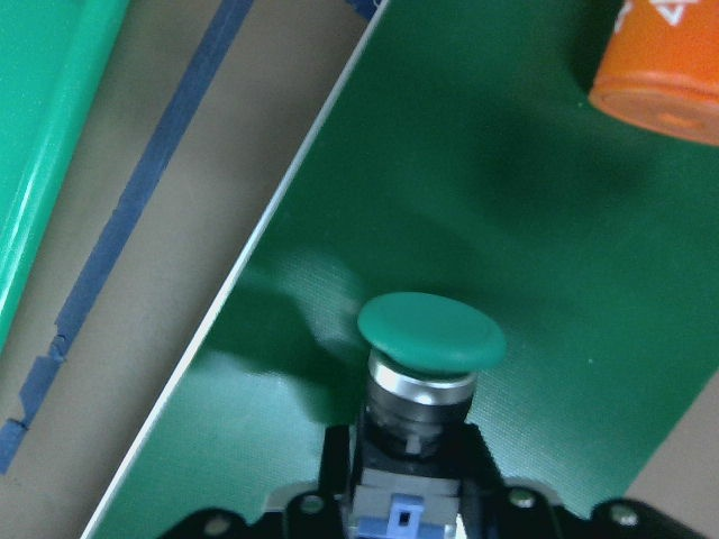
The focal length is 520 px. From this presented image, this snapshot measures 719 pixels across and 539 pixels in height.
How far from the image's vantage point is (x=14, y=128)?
0.632 ft

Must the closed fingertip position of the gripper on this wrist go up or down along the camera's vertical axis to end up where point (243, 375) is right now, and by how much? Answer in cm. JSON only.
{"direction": "up", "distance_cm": 2.6}

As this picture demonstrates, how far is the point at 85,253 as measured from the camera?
0.685 feet

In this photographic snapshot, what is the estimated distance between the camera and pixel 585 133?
15.1 cm

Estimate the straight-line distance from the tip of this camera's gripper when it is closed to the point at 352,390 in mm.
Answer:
25

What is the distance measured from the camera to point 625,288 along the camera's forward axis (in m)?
0.165

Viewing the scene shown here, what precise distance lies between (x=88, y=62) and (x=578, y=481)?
0.216 meters

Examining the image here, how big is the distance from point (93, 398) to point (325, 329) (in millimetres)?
130

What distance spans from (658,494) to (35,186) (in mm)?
322

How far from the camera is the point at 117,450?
23.2 centimetres

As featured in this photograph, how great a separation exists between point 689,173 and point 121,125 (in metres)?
0.197

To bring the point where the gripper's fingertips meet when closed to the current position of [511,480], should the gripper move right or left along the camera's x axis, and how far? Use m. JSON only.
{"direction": "right", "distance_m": 0.023}

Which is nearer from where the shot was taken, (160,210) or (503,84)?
(503,84)

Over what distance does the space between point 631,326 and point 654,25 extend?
0.303 ft

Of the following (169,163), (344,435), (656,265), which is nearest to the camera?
(344,435)

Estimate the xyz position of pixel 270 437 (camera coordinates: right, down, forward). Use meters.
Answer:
(-0.029, 0.053, 0.164)

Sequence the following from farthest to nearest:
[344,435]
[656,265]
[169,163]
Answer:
[169,163] → [656,265] → [344,435]

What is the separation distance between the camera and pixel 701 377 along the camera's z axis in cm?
17.4

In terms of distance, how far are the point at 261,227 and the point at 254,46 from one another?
90mm

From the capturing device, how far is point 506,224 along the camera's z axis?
0.155 meters

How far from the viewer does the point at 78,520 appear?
238mm

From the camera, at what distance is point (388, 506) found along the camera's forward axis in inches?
4.39

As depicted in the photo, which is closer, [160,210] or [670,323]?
[670,323]

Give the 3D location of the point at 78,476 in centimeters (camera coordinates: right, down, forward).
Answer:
(-12.7, 9.3, 23.2)

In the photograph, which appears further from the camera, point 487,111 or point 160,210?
point 160,210

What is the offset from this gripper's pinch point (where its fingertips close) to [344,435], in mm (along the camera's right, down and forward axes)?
(-17, -12, -17)

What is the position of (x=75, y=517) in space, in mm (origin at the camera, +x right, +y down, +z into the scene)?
(-131, 113, 237)
